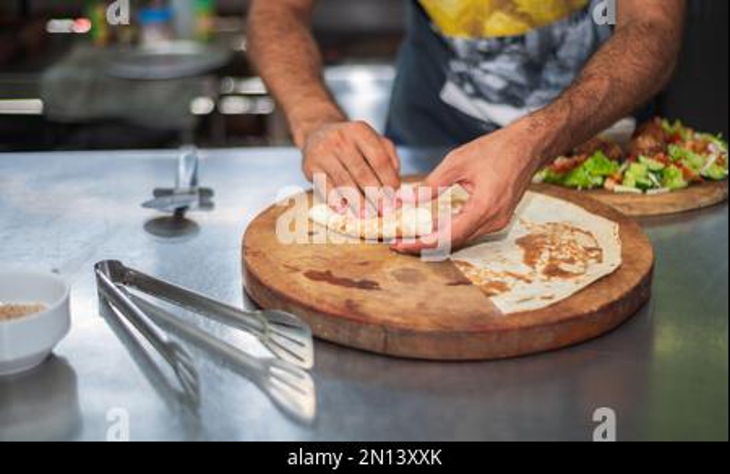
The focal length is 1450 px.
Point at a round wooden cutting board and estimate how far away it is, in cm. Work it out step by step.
Position in the image: (429, 296)
Edge pixels: (247, 283), (639, 305)
Apparent size = sqrt((639 - 247)^2 + (305 - 283)^2) = 393 px
Actual size ≈ 34.6 cm
Distance from the camera = focal length * actual size / apparent size = 1450 * 34.6 / 393 = 127.7 cm
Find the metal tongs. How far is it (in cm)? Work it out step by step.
Position in the image: (255, 323)
Edge pixels: (96, 276), (312, 380)
Apparent size = sqrt((312 - 96)^2 + (380 - 276)^2) = 240 px
Actual size ≈ 20.2 cm
Distance from the camera = focal length * actual size / apparent size = 1450 * 20.2 / 240 = 122.0 cm
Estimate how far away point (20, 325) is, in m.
1.174
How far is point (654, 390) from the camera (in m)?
1.207
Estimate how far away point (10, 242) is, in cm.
147.2
